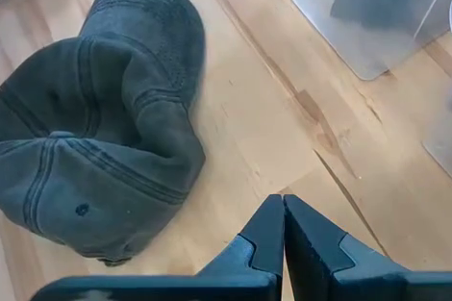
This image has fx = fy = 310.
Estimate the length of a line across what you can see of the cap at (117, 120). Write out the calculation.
Physical span ≈ 22.5 cm
Edge pixels: (15, 223), (204, 34)
Span in pixels = √((204 − 15)² + (223 − 34)²) = 267 px
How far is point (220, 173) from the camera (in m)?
0.268
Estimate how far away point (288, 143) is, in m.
0.260
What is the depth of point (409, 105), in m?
0.245
